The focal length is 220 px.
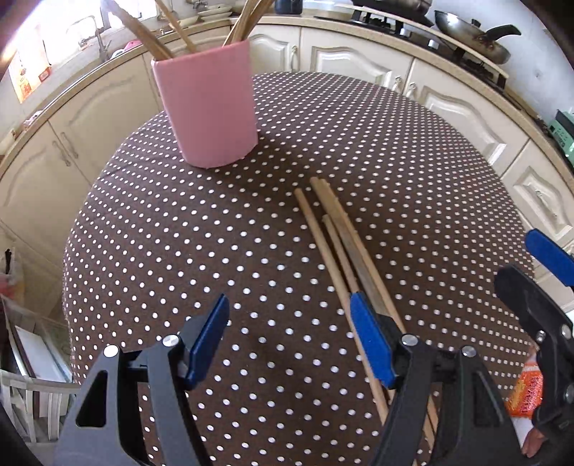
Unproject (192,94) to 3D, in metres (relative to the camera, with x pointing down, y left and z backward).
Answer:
(-0.102, 0.067, -0.119)

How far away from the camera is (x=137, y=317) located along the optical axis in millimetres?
122

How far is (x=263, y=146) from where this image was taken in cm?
20.0

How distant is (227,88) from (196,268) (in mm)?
131

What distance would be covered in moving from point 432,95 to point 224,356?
28.57 inches

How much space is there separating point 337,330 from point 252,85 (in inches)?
7.86

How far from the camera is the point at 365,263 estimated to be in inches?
5.62

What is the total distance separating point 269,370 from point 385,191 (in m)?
0.165

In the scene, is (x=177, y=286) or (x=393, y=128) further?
(x=393, y=128)

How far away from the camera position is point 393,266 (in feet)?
0.473

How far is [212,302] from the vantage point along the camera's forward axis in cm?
13.0

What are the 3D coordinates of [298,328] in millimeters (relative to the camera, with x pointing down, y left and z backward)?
(52, -6, -124)

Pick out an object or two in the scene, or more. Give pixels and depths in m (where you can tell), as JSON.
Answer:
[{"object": "brown polka-dot tablecloth", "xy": [179, 251], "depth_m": 0.147}, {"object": "pink holder", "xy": [208, 108], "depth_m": 0.134}, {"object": "orange packet", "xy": [527, 391]}]

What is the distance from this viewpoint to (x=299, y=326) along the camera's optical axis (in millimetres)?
125

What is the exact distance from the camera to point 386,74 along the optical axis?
18.73 inches

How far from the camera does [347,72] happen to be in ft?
1.815

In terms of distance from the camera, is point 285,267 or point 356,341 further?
point 285,267
